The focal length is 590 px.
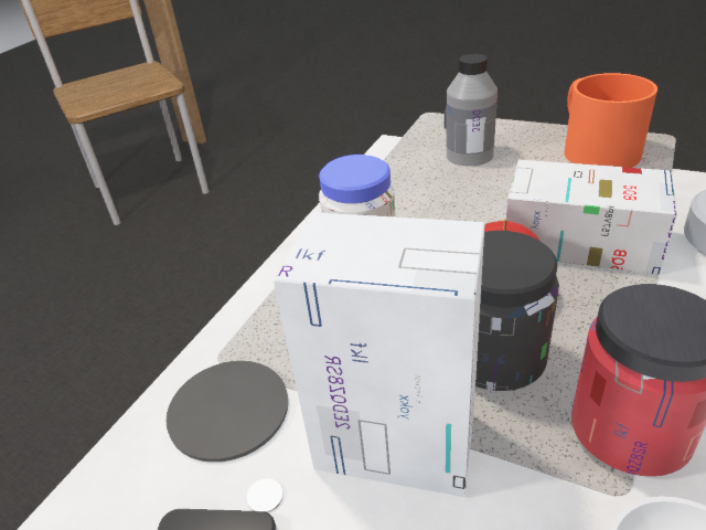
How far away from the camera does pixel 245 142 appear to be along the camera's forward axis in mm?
2833

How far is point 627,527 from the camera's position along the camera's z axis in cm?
33.4

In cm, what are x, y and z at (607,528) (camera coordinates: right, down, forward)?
(14.7, 15.3, 35.0)

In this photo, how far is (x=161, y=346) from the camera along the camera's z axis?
1.754 m

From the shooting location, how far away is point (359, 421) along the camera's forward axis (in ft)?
1.147

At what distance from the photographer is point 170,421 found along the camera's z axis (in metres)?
0.431

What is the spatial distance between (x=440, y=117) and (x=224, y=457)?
57.1 cm

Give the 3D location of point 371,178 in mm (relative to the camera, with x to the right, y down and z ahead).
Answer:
(14, -66, 450)

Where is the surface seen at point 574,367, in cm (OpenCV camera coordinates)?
(16.4, 7.6, 44.7)

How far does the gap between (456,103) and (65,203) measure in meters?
2.295

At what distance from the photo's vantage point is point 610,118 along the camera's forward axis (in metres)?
0.629

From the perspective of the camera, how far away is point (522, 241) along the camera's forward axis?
416 mm

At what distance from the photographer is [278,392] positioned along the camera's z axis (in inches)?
17.53

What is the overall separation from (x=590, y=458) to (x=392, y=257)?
0.202m

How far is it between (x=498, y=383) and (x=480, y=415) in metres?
0.026

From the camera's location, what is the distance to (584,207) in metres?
0.506

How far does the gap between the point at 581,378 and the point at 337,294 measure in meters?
0.180
